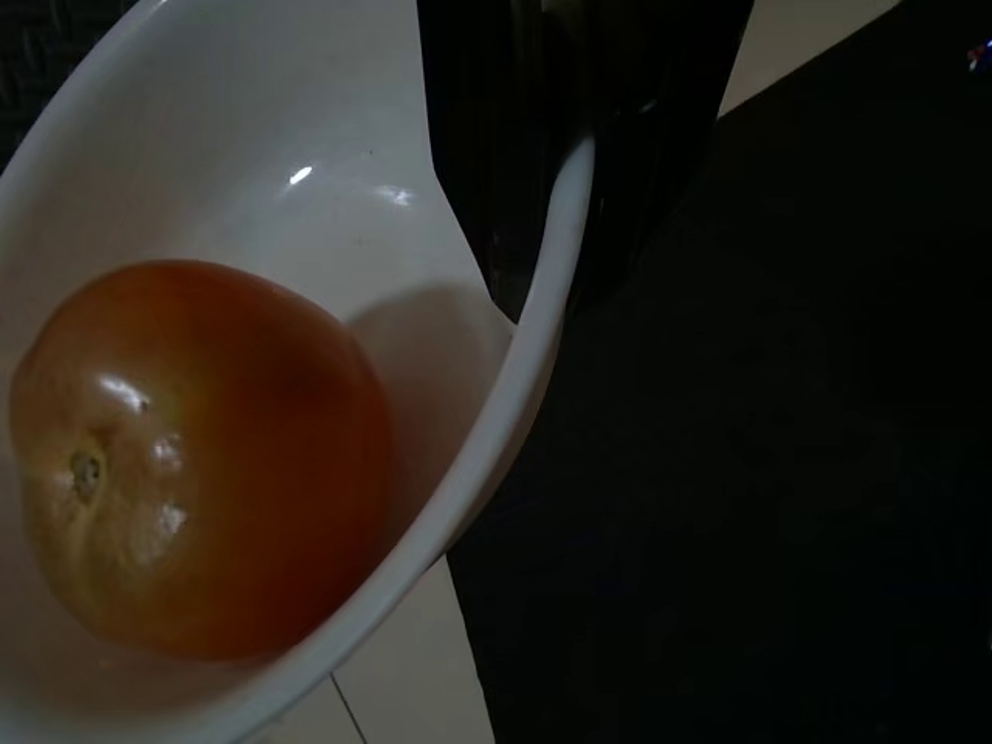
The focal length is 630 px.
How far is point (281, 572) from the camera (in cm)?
9.5
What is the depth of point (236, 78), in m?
0.147
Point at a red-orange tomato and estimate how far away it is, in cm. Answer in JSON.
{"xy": [202, 433], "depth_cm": 9.1}
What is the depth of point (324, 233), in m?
0.157
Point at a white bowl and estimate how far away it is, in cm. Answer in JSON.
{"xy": [239, 132], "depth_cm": 15.5}
